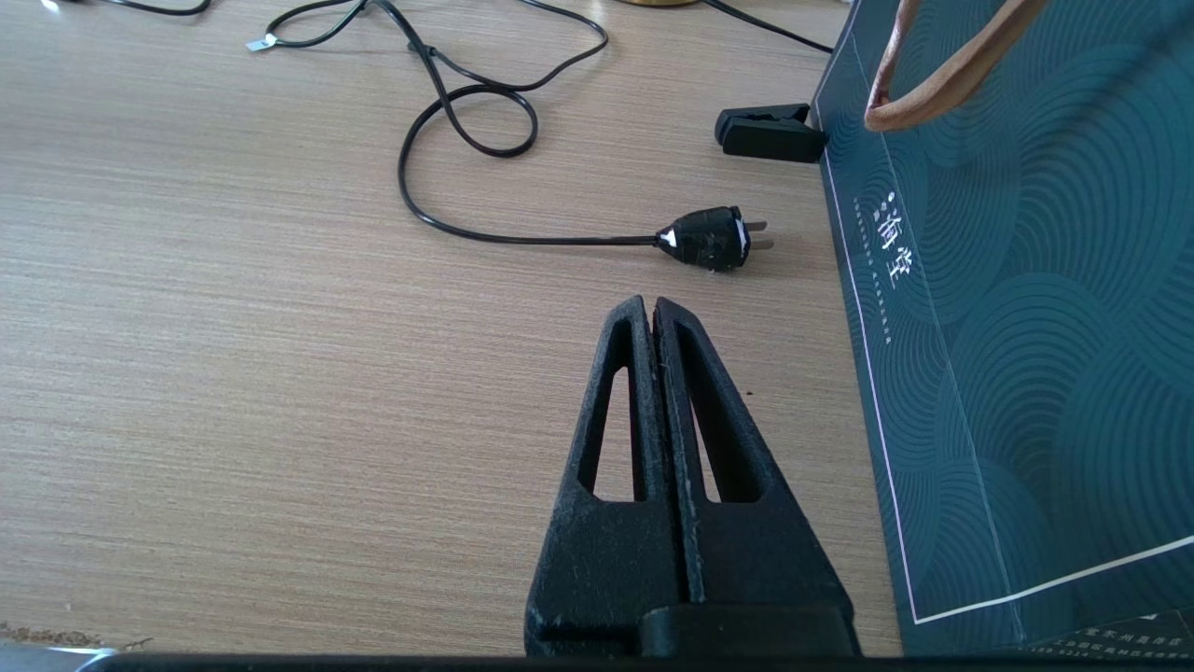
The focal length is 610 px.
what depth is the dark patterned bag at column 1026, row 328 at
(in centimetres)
15.5 cm.
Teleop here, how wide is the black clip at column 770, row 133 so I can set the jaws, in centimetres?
2.4 cm.
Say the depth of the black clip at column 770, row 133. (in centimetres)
27.4 cm.
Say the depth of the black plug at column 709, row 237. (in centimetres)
24.2 cm.
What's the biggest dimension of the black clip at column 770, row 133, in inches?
1.9 in.
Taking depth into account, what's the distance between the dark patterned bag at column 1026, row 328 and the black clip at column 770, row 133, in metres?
0.153 m.
